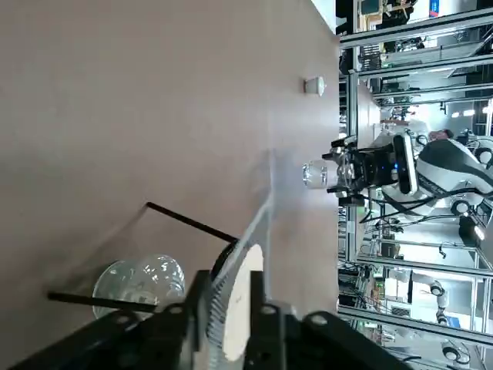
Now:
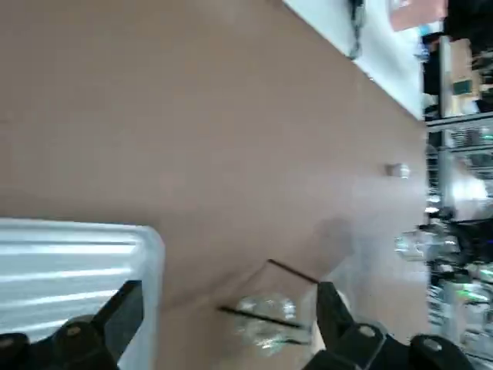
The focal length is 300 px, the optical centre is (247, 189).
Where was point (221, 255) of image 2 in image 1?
[44, 207]
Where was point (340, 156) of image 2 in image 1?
[248, 58]
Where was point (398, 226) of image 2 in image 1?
[313, 150]
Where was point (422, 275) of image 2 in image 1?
[333, 198]
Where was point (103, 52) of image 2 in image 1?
out of view
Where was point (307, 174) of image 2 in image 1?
[203, 77]
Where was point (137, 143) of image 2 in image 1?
out of view
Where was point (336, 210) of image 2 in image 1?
[246, 130]
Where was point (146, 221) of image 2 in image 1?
out of view
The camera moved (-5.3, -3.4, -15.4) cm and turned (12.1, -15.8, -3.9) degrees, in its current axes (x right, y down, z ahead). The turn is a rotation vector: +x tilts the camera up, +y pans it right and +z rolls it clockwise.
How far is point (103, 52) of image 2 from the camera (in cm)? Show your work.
Same point in image 1: out of view, so can't triangulate
Estimated depth ≈ 28.6 cm
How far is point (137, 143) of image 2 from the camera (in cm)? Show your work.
Same point in image 1: out of view, so can't triangulate
Estimated depth ≈ 31.1 cm
